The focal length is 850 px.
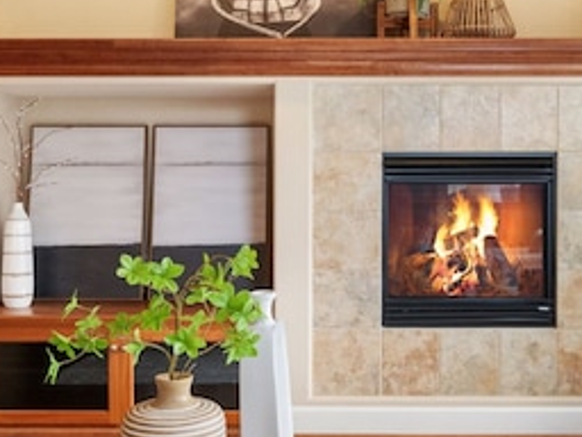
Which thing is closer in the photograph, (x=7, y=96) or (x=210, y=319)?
(x=210, y=319)

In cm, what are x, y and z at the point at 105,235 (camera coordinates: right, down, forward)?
(-92, 8, 434)

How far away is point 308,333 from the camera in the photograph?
12.6 feet

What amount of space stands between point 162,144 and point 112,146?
10.0 inches

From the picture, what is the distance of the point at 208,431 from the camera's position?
5.70 ft

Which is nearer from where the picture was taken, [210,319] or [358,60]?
[210,319]

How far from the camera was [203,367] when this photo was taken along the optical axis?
3988mm

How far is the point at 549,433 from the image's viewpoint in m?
3.79

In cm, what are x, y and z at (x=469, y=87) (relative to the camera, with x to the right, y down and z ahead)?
(81, -59, 379)

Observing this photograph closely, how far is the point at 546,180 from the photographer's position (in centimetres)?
381

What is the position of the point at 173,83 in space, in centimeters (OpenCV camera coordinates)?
(-53, -62, 390)

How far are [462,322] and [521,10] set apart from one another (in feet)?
5.10

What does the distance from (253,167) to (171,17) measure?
33.2 inches

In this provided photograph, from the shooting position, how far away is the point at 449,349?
3.85 metres

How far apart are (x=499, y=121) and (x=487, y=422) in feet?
4.46

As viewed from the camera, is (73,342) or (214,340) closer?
(73,342)

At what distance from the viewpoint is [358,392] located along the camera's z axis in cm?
387

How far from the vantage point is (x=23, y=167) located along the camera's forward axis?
4373 millimetres

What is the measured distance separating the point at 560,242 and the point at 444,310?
24.1 inches

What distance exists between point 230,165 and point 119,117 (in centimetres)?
63

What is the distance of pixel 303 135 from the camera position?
12.6 ft
